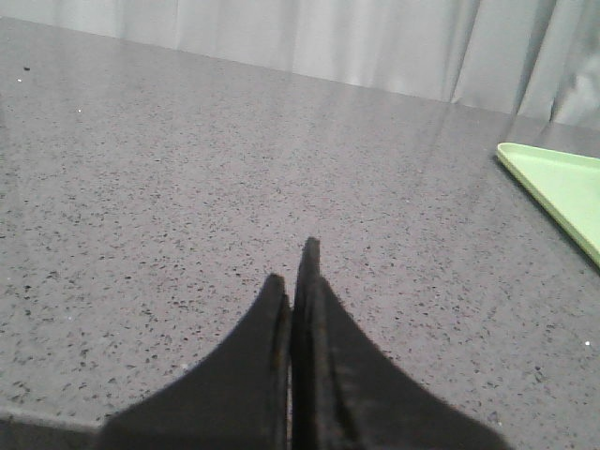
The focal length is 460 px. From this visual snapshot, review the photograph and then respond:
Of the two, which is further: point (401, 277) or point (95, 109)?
point (95, 109)

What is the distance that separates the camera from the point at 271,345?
3.26 inches

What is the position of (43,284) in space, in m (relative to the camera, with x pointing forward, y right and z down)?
(0.211, -0.117, 0.037)

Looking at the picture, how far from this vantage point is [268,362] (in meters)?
0.07

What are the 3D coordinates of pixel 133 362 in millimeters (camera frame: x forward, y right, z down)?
(181, -65, 62)

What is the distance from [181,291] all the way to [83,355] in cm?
5.3

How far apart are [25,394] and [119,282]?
6.7 centimetres

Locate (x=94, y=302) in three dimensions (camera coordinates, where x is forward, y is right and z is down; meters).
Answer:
(0.206, -0.092, 0.044)

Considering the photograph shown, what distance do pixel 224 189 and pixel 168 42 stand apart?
0.48 m

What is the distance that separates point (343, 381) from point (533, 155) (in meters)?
0.52

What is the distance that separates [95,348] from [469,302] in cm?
19.0

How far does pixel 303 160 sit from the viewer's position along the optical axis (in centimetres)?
40.2

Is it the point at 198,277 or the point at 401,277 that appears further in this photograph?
the point at 401,277

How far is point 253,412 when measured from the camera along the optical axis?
6.0 centimetres

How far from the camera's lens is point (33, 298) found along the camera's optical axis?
0.661 ft

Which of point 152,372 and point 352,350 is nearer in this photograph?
point 352,350

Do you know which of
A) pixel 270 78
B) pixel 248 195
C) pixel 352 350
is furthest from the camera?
pixel 270 78

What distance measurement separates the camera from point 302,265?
13.2cm

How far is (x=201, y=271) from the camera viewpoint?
0.24 m

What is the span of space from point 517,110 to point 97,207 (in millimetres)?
674

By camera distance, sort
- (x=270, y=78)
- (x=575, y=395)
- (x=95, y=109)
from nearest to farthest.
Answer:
1. (x=575, y=395)
2. (x=95, y=109)
3. (x=270, y=78)

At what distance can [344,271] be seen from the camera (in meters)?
0.26

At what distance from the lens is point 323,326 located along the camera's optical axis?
0.295ft
